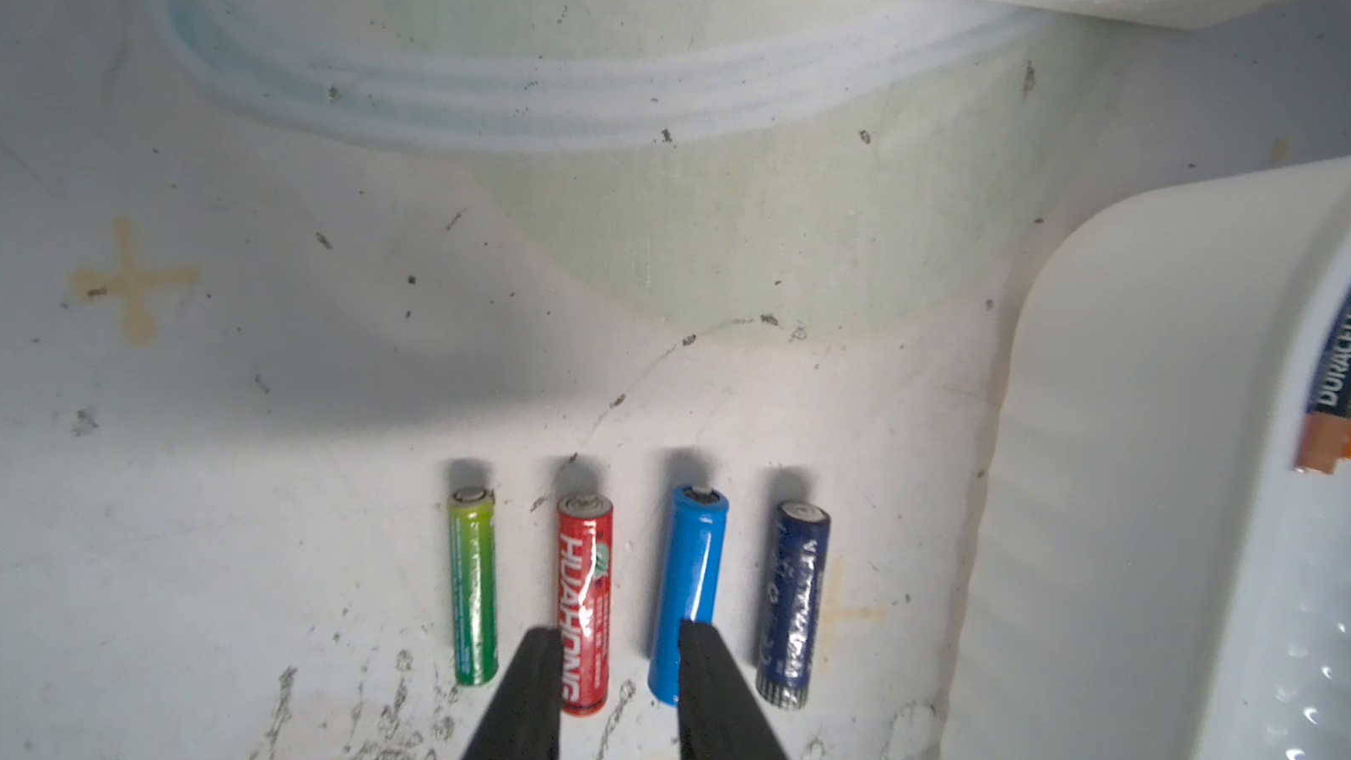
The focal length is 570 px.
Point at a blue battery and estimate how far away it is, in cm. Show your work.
Position in the image: (696, 502)
Endpoints: (672, 705), (702, 487)
Apparent size = √((702 − 672)² + (705 − 487)²) = 220 px
Physical size ≈ 5.1 cm
Distance = focal length × physical size / apparent size = 570 × 5.1 / 220 = 13.2 cm
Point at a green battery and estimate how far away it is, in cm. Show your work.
Position in the image: (471, 505)
Endpoints: (470, 487), (474, 685)
Apparent size = √((474 − 470)² + (685 − 487)²) = 198 px
Physical size ≈ 4.5 cm
Distance = focal length × physical size / apparent size = 570 × 4.5 / 198 = 13.0 cm
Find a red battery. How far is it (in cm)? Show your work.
Position in the image: (583, 509)
Endpoints: (583, 714), (585, 494)
Apparent size = √((585 − 583)² + (714 − 494)²) = 220 px
Physical size ≈ 4.9 cm
Distance = focal length × physical size / apparent size = 570 × 4.9 / 220 = 12.7 cm
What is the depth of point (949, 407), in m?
0.154
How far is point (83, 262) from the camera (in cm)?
11.7
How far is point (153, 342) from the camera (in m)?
0.121
